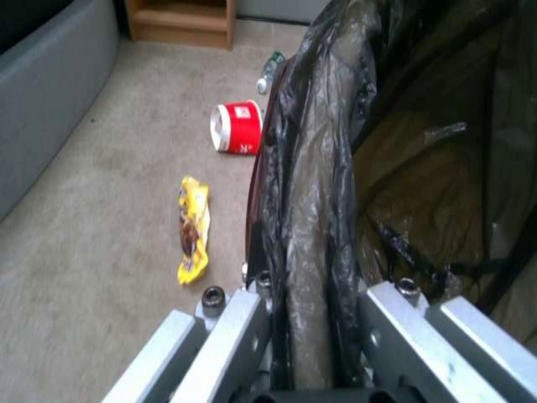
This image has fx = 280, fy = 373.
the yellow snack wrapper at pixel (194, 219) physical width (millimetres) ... 54
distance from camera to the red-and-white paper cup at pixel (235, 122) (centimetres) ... 66
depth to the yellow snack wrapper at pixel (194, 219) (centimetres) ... 53
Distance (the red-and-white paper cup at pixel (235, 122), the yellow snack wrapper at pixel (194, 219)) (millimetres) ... 225
